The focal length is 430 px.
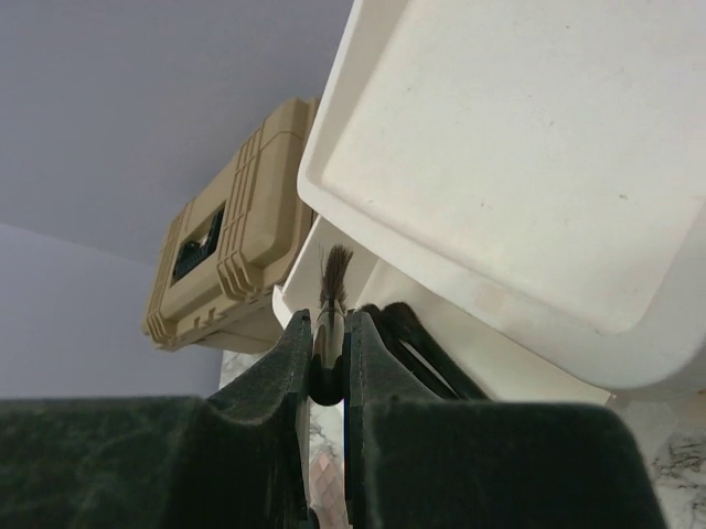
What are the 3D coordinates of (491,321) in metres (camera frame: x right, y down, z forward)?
(0.049, 0.019, 0.155)

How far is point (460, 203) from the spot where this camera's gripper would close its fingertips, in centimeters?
8.7

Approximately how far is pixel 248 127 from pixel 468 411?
2.332ft

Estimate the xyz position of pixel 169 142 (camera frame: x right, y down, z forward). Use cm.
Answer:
(-30.4, -20.3, 69.8)

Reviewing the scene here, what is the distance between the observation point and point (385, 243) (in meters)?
0.218

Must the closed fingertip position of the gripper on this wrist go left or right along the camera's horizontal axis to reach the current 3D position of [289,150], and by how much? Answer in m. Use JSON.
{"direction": "left", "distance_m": 0.068}

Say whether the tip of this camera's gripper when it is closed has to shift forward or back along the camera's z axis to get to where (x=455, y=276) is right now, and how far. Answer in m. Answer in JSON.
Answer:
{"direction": "forward", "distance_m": 0.026}

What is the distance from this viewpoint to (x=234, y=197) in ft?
1.743

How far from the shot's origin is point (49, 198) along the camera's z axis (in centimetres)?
78.6

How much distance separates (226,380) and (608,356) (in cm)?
86.7

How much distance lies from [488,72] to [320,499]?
537mm

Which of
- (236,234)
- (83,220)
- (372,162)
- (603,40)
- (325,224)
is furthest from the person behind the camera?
(83,220)

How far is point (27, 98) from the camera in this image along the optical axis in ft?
2.008

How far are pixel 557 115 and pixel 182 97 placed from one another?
1.954 ft

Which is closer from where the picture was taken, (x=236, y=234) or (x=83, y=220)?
(x=236, y=234)

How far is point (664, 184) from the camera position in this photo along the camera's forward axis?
0.132m

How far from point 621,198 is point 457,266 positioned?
2.46 inches

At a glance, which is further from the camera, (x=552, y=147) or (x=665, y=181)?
(x=552, y=147)

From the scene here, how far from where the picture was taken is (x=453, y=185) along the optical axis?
0.204 metres

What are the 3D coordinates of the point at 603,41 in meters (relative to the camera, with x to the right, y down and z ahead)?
(0.096, -0.087, 0.165)

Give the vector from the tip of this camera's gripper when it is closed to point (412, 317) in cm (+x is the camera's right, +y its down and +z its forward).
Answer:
(4.4, 1.5, 15.2)

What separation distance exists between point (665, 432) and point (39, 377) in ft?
2.970

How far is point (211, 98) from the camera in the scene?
2.071 ft

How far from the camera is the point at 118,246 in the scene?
92.5 centimetres

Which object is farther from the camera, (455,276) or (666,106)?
(455,276)

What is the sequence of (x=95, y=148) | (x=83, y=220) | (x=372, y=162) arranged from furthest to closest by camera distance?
(x=83, y=220) → (x=95, y=148) → (x=372, y=162)

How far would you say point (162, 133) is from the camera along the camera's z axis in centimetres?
68.2
